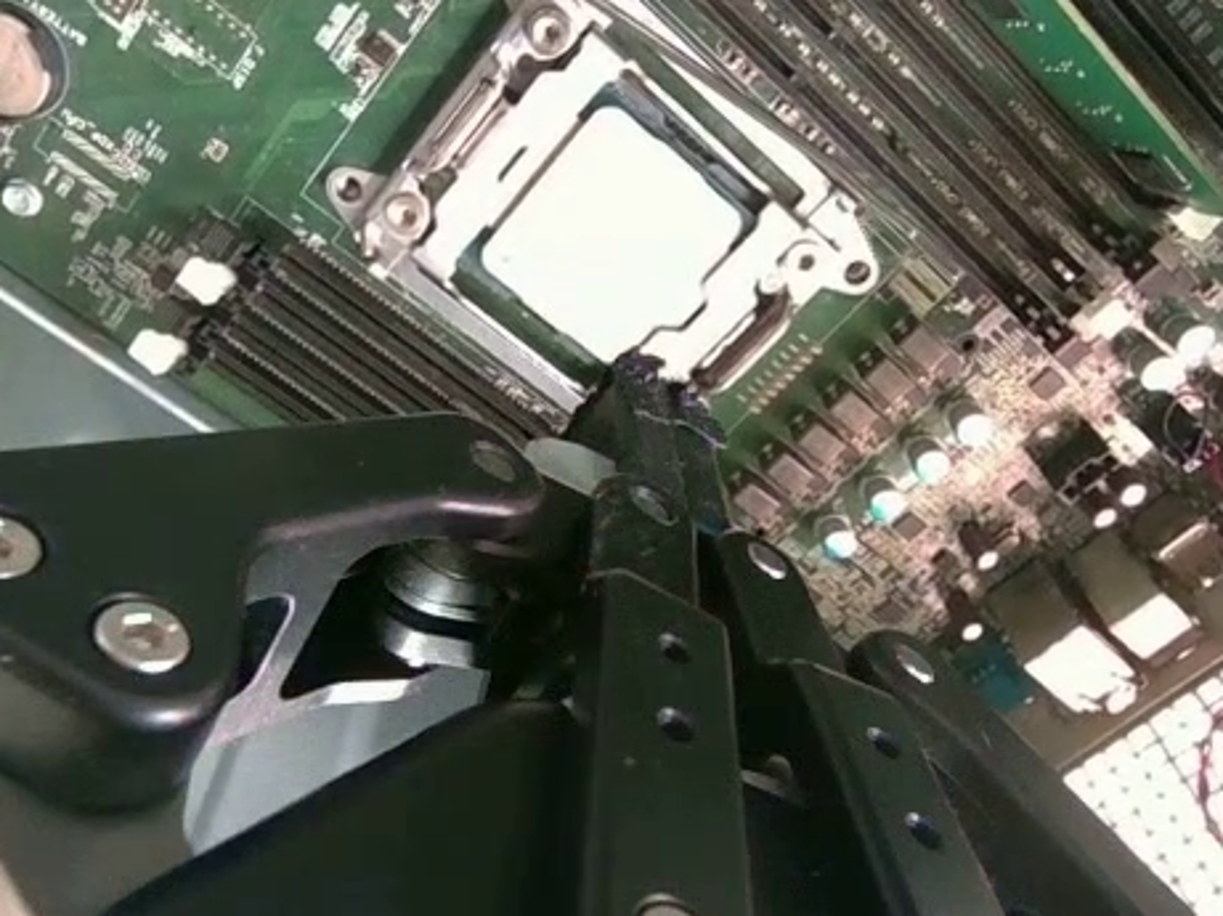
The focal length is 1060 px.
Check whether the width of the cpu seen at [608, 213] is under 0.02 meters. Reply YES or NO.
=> NO
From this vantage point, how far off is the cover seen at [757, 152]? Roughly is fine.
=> approx. 0.21 meters
